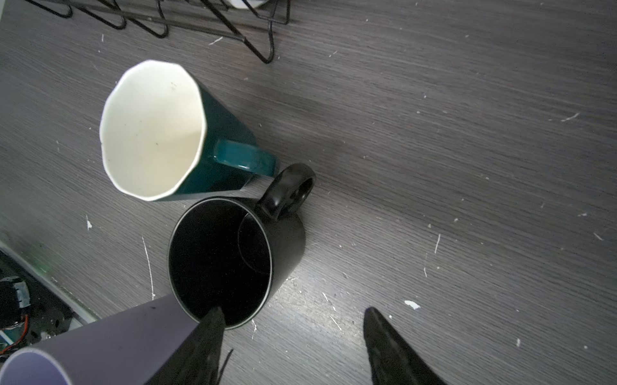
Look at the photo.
Operator: What's the straight distance from the handle at [245, 157] over to the green mug at [155, 131]? I need it in millimetres. A rough figure will do. Return JSON.
Robot: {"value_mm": 93}
Operator: Ignore everything else; how wide is the handle at [245, 157]? I need it in millimetres. A rough figure will do. Return JSON.
Robot: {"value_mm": 16}
Operator: How long is the handle at [245, 157] physically? I need it in millimetres. A rough figure will do. Return JSON.
Robot: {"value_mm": 42}
